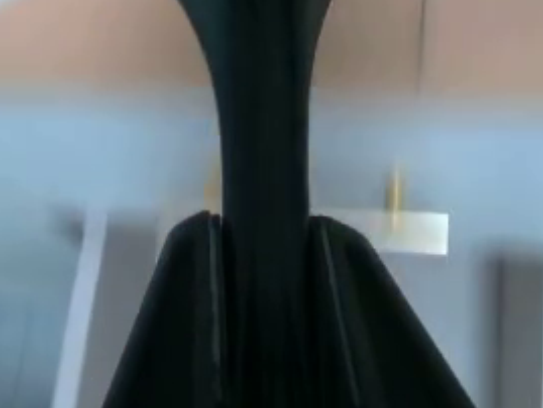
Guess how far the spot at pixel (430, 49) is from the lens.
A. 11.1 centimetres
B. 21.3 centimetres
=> B
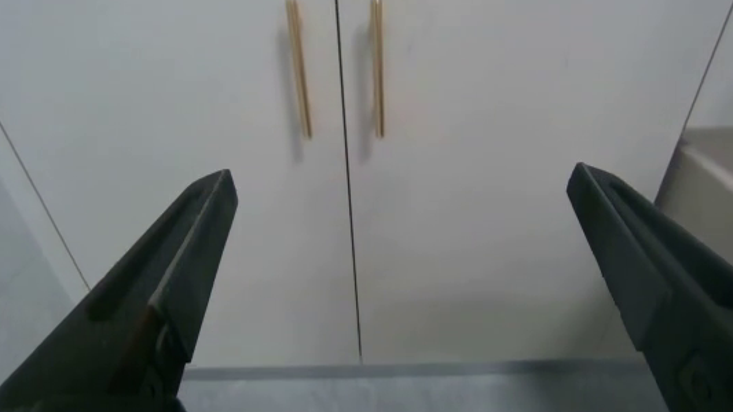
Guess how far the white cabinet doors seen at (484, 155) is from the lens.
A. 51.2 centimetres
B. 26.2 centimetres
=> A
